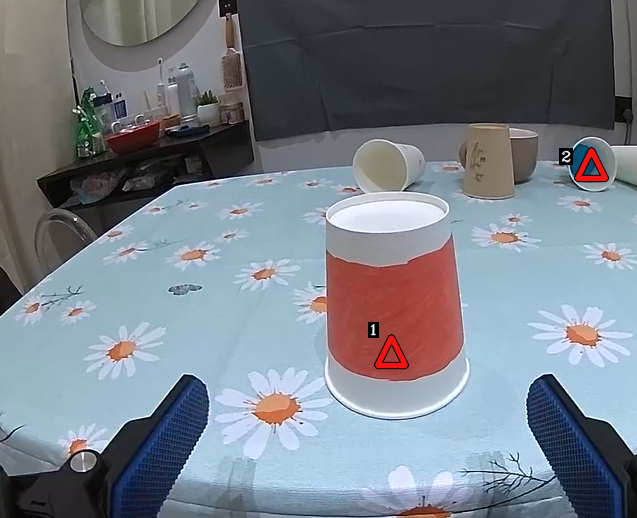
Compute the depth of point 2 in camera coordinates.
Maybe 49 cm.

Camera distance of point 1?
16 cm or so.

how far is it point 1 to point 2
That's roughly 53 cm.

